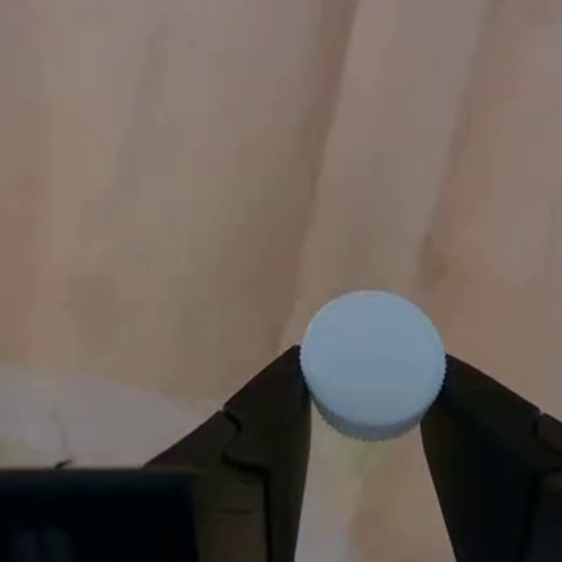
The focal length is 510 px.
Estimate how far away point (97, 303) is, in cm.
19.2
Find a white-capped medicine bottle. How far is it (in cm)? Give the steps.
Pixel: (370, 362)
Endpoints: (341, 297), (407, 428)
Apparent size = √((407 − 341)² + (428 − 297)²) = 147 px
Physical size ≈ 2.5 cm
Distance from the camera = focal length × physical size / apparent size = 510 × 2.5 / 147 = 8.7 cm
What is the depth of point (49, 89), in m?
0.178
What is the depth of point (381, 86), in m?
0.188
